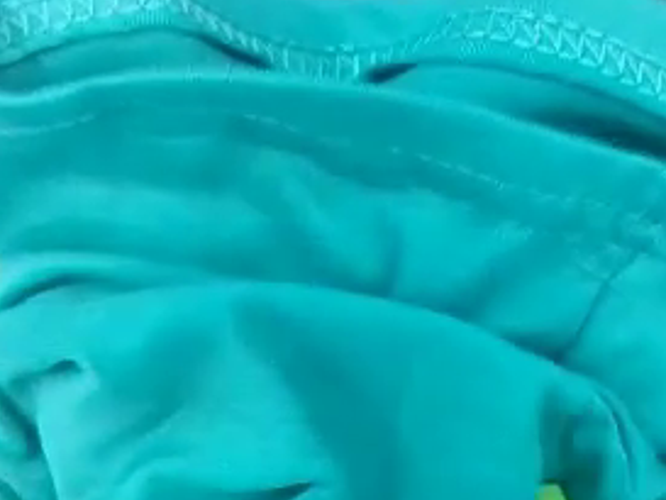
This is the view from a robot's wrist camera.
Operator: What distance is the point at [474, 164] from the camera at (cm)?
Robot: 12.1
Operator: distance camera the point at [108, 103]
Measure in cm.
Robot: 11.5
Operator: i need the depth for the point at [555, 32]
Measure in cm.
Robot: 12.7
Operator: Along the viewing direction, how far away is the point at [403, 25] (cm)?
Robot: 13.0
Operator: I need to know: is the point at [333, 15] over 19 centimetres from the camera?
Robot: No
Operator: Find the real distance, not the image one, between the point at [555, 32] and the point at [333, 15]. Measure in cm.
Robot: 3.3
